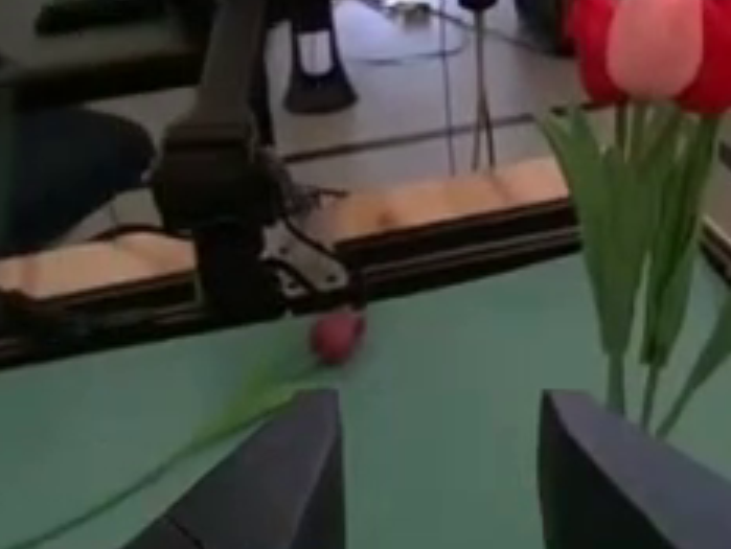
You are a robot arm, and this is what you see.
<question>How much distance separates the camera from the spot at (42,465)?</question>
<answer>26.1 in</answer>
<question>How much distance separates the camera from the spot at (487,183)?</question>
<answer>36.3 in</answer>
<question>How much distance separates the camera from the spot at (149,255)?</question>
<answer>34.0 in</answer>
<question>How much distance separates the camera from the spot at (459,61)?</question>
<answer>132.0 in</answer>
